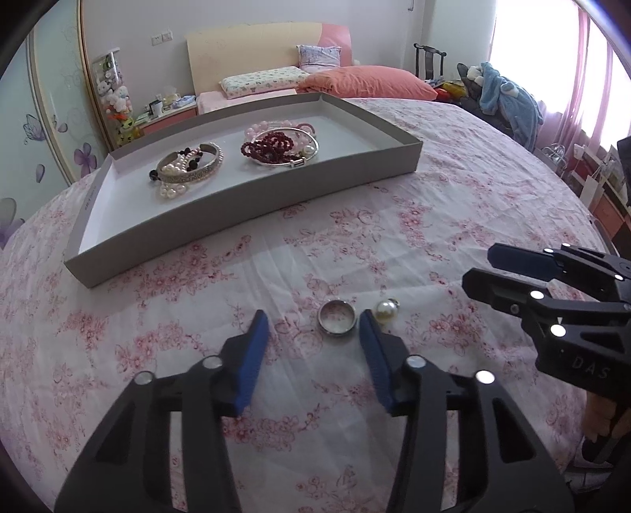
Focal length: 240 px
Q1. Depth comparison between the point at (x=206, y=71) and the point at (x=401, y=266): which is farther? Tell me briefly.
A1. The point at (x=206, y=71) lies farther out.

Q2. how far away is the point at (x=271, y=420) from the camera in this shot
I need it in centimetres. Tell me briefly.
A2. 9.3 cm.

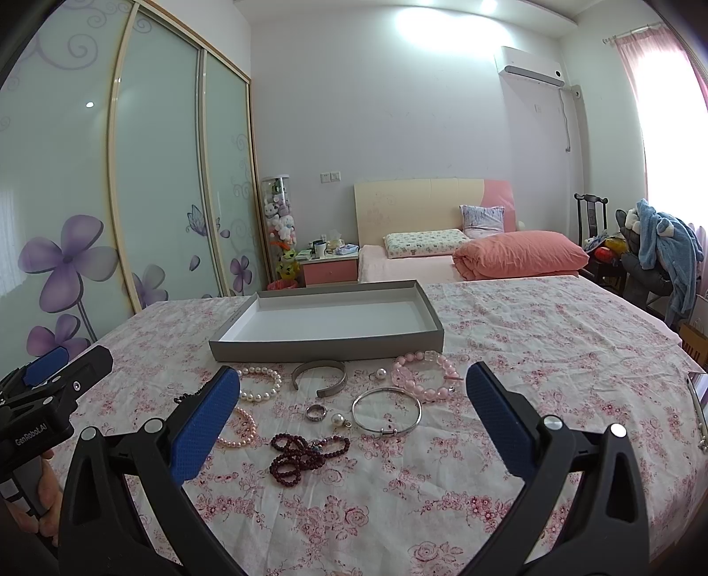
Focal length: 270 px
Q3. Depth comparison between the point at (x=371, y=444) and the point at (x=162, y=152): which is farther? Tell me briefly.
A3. The point at (x=162, y=152) lies farther out.

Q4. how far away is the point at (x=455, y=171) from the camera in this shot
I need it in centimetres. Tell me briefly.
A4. 215.8 cm.

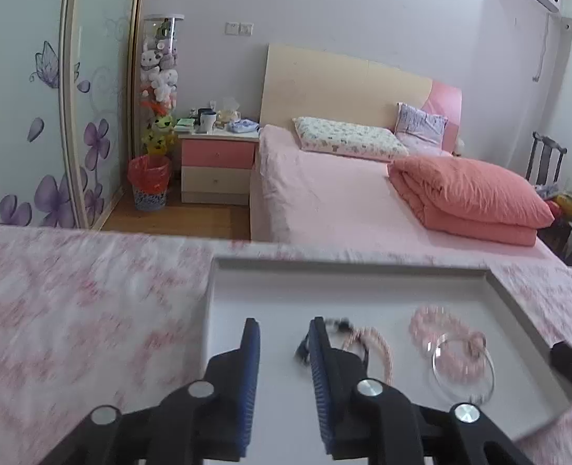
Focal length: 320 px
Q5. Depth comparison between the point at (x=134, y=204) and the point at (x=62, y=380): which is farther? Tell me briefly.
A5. The point at (x=134, y=204) lies farther out.

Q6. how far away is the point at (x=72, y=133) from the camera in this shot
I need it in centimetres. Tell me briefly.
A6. 111.6 cm.

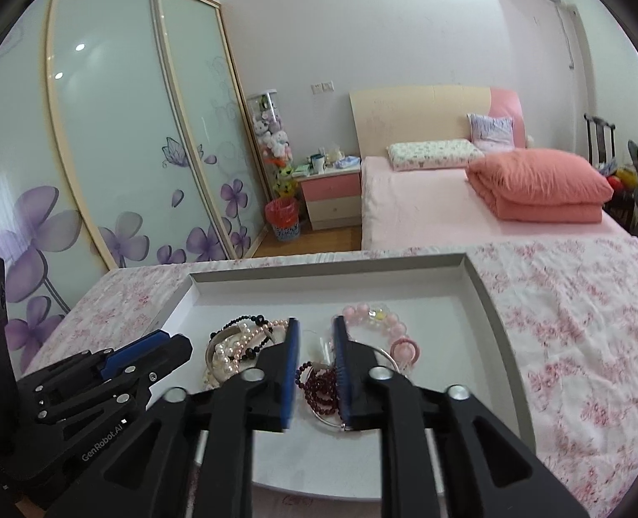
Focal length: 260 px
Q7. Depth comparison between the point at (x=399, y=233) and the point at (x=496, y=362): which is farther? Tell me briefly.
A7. The point at (x=399, y=233) lies farther out.

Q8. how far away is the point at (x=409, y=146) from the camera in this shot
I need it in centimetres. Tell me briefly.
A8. 161.5 cm.

